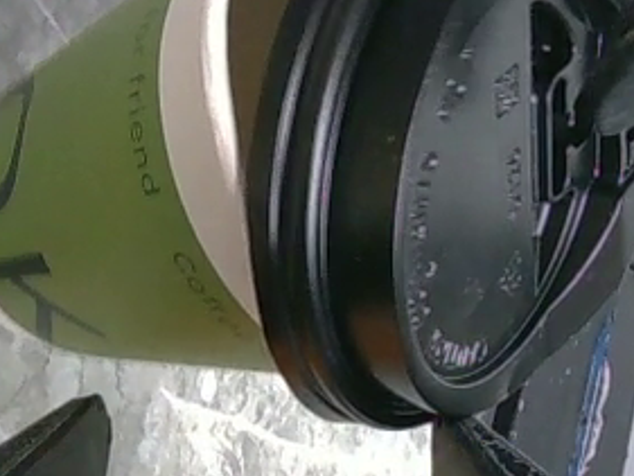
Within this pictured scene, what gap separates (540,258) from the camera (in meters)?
0.143

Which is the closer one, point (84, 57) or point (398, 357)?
point (398, 357)

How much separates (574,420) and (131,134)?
342 mm

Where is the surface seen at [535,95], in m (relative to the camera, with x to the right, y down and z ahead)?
(0.032, -0.021, 0.133)

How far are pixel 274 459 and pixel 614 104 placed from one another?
0.600 feet

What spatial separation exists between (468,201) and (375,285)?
2.0 cm

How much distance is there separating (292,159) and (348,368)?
3.0 cm

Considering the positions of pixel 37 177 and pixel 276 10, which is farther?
pixel 37 177

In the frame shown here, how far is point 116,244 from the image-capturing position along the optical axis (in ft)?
0.458

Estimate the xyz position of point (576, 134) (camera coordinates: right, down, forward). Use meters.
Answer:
(0.041, -0.016, 0.142)

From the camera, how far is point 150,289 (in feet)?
0.455

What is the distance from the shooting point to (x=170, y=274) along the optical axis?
5.21 inches

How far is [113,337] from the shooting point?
6.28 inches

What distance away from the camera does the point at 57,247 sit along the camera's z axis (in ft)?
0.506

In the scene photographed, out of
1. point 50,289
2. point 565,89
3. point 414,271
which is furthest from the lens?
point 50,289

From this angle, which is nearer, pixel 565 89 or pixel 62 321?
pixel 565 89

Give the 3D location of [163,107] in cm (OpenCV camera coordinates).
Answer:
(-2.1, -1.8, 12.5)

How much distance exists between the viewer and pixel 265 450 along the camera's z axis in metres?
0.268

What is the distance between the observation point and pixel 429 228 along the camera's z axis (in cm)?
11.6

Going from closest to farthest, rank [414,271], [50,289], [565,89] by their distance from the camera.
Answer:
[414,271]
[565,89]
[50,289]

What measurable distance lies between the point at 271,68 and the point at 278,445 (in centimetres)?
18.1

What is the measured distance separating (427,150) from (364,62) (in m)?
0.014

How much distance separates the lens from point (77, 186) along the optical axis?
145 mm
